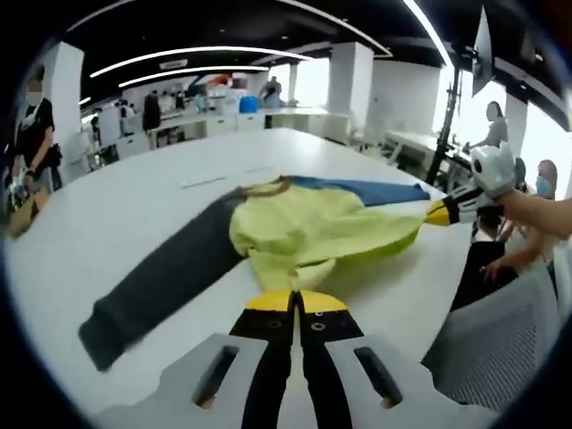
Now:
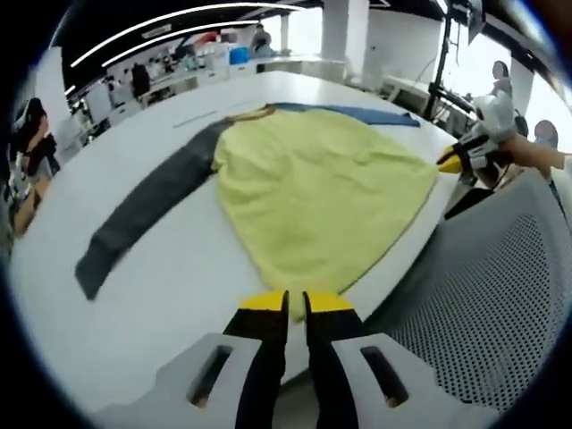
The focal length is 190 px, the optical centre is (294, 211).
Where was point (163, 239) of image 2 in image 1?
[178, 332]
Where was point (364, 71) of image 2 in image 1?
[367, 125]
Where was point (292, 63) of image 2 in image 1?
[299, 116]
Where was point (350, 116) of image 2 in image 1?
[366, 195]
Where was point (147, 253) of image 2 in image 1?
[161, 342]
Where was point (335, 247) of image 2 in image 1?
hidden
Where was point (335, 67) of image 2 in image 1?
[340, 121]
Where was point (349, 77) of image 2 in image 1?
[353, 131]
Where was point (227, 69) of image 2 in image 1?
[236, 117]
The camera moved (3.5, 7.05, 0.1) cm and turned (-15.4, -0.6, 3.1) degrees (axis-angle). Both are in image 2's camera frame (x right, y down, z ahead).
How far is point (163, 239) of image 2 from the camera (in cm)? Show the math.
In image 1: (178, 332)
Lens distortion: too large to triangulate
Depth by eye ≈ 19.8 cm
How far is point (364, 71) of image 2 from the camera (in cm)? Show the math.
In image 1: (367, 125)
Lens distortion: too large to triangulate
Depth by eye ≈ 307.1 cm
